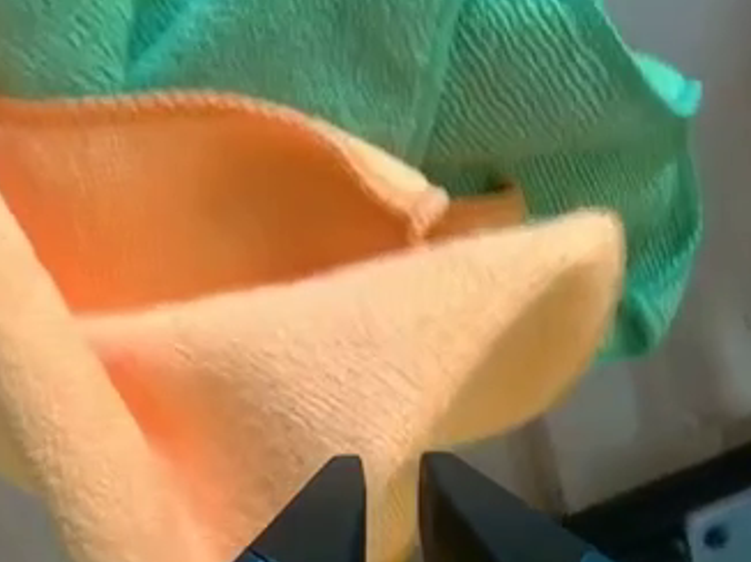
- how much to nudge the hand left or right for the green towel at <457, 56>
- Right by 1.5 centimetres.
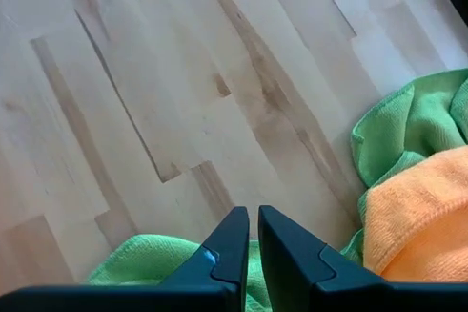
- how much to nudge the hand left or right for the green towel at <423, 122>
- Right by 16.2 centimetres.
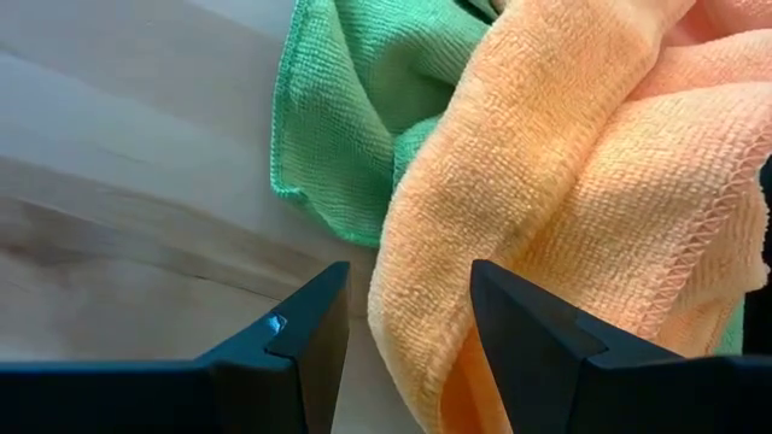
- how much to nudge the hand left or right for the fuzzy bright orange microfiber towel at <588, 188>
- Right by 4.7 centimetres.
